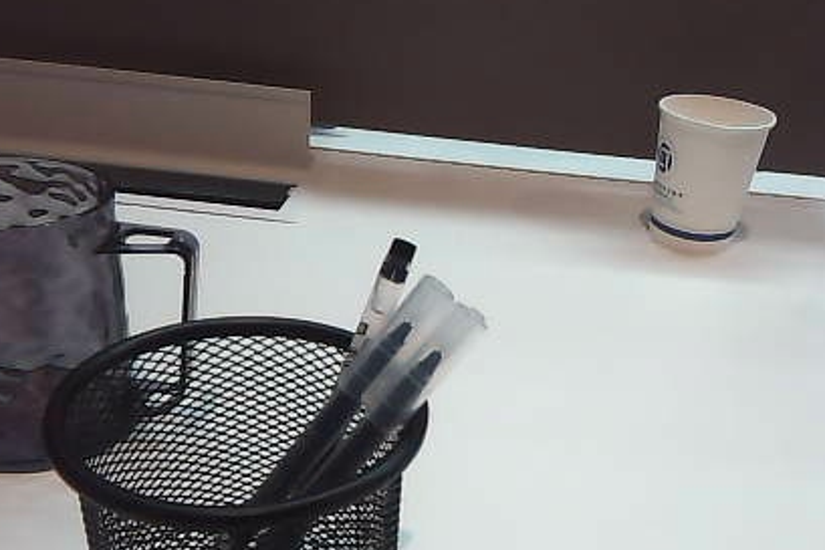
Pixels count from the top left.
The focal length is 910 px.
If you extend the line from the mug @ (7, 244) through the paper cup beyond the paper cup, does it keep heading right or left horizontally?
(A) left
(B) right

B

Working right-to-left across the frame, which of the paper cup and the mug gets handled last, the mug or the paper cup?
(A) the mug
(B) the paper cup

A

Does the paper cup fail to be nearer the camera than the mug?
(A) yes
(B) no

A

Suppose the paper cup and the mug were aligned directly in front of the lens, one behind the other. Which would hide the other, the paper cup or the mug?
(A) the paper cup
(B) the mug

B

